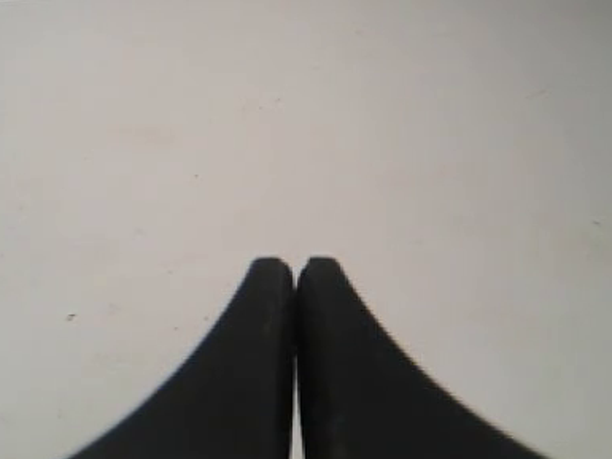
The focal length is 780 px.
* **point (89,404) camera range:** 0.333 meters
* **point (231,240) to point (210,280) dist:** 0.029 meters
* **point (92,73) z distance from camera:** 0.548 meters
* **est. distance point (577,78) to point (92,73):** 0.330 meters
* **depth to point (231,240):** 0.405 meters
